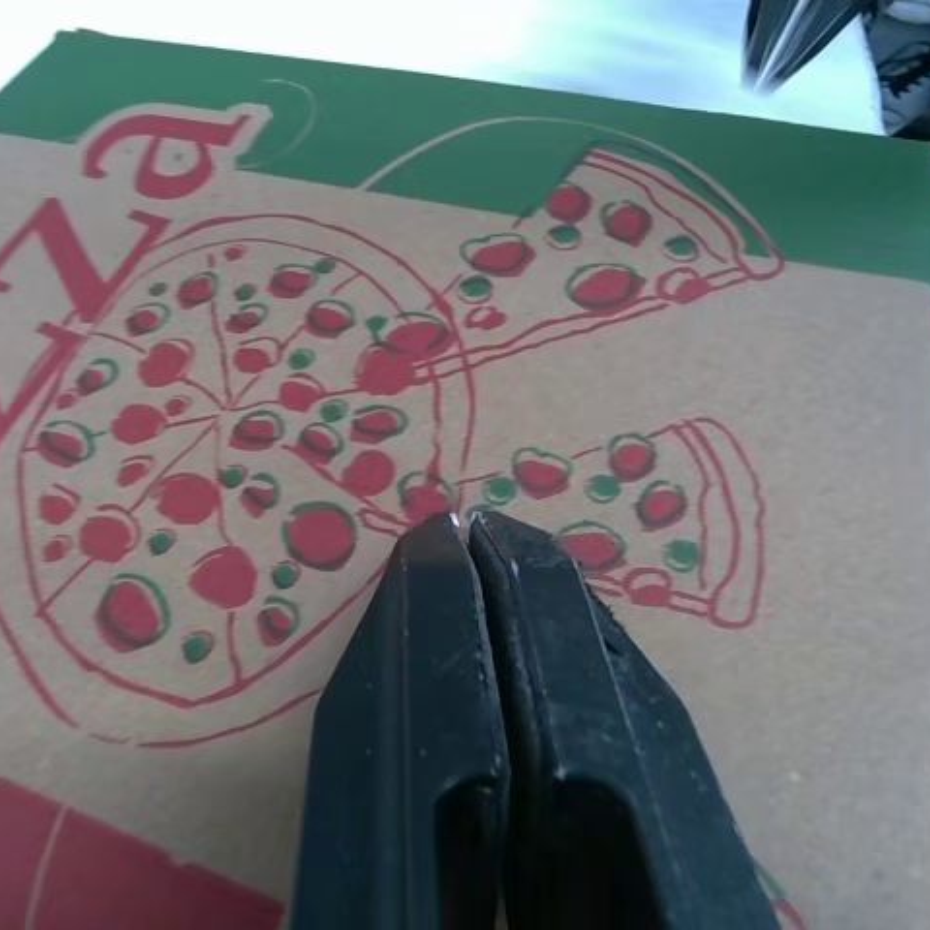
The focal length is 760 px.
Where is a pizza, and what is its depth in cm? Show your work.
Pixel: (210, 489)
Endpoints: (50, 705), (397, 258)
Span in the image = √((397 - 50)² + (705 - 258)²) = 566 px
Actual span ≈ 9.2 cm
Depth = focal length · actual span / span in the image = 760 · 9.2 / 566 = 12.4 cm
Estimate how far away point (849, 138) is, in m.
0.15
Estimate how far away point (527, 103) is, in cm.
16.3
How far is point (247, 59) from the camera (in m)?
0.18
